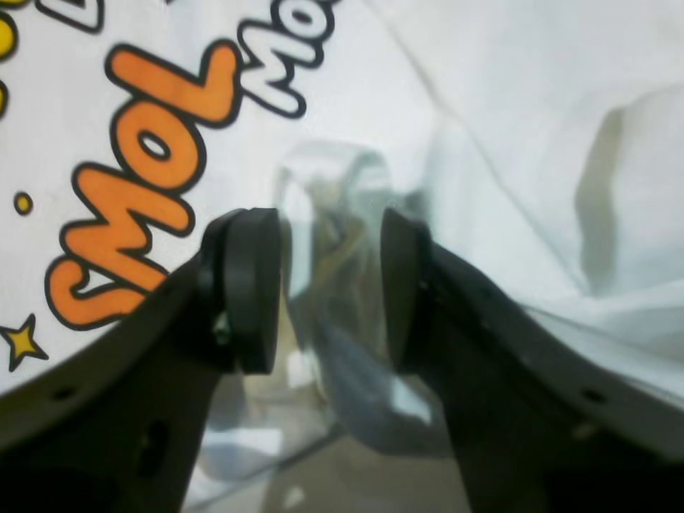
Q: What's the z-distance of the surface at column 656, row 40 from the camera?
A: Roughly 12.4 centimetres.
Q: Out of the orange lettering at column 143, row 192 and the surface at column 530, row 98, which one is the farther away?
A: The orange lettering at column 143, row 192.
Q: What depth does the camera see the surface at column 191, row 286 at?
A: Roughly 8.4 centimetres.
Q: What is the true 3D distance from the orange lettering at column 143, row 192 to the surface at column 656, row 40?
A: Roughly 19.5 centimetres.
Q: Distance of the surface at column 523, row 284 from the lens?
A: Roughly 14.3 centimetres.
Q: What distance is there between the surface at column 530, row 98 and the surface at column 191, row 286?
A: Roughly 12.5 centimetres.
